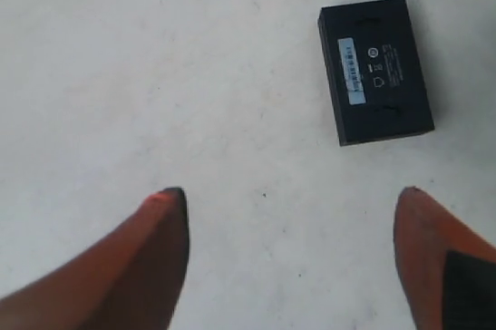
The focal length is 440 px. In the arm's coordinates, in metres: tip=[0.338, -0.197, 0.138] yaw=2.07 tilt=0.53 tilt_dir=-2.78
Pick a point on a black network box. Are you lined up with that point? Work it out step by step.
Black network box: at (372, 59)
Going straight down, the gripper lands at: (271, 195)
Error right in the image ≈ 0.057 m
Error up in the image ≈ 0.079 m
Image right, in the arm's axes = (cos(yaw), sin(yaw)) = (cos(2.07), sin(2.07)) = (-0.479, 0.878)
Image up, in the arm's axes = (-sin(yaw), cos(yaw)) = (-0.878, -0.479)
Move = error right · image right + error up · image up = 0.057 · (-0.479, 0.878) + 0.079 · (-0.878, -0.479) = (-0.097, 0.012) m
Target = tip + move = (0.338, -0.197) + (-0.097, 0.012) = (0.241, -0.185) m
Distance to move = √((-0.097)² + 0.012²) = 0.098 m
Lined up (within 0.02 m)? 0.098 ≥ 0.02, so no
